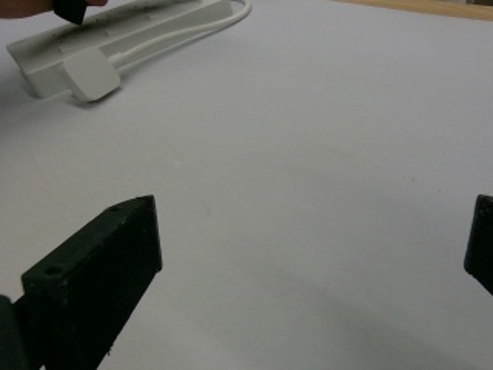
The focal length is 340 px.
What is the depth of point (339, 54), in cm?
29.6
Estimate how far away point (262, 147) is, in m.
0.22
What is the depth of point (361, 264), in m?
0.15
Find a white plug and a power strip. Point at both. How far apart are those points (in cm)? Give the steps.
White plug: pixel (93, 77), depth ≈ 27.1 cm
Power strip: pixel (51, 54), depth ≈ 29.7 cm
Difference across the image ≈ 5.9 cm
Depth difference = 29.7 − 27.1 = 2.6 cm
Total distance = √(difference across the image² + depth difference²) = √(5.9² + 2.6²) = 6.4 cm
